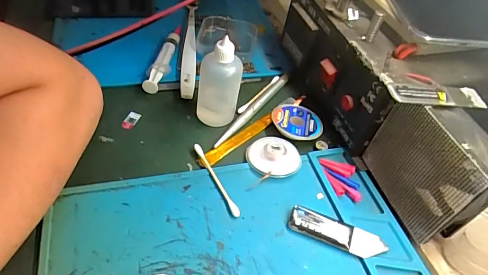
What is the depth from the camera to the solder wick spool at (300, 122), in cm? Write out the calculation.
Edge pixels: (272, 122), (322, 122)
True size across the line of sight ~ 4.4 cm
Size in pixels = 322 - 272 = 50 px
Focal length ~ 370 px
Depth = focal length * true size / size in pixels = 370 * 4.4 / 50 = 32.6 cm
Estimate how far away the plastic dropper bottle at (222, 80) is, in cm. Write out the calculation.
Edge pixels: (225, 35), (215, 127)
True size across the line of sight ~ 7.9 cm
Size in pixels = sqrt((225 - 215)**2 + (127 - 35)**2) = 93 px
Depth = focal length * true size / size in pixels = 370 * 7.9 / 93 = 31.4 cm
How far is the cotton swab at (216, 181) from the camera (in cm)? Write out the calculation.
Edge pixels: (195, 143), (238, 217)
True size across the line of sight ~ 6.6 cm
Size in pixels = sqrt((238 - 195)**2 + (217 - 143)**2) = 86 px
Depth = focal length * true size / size in pixels = 370 * 6.6 / 86 = 28.4 cm
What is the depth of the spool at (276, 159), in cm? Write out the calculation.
Edge pixels: (245, 157), (300, 157)
True size across the line of sight ~ 4.5 cm
Size in pixels = 300 - 245 = 55 px
Depth = focal length * true size / size in pixels = 370 * 4.5 / 55 = 30.3 cm
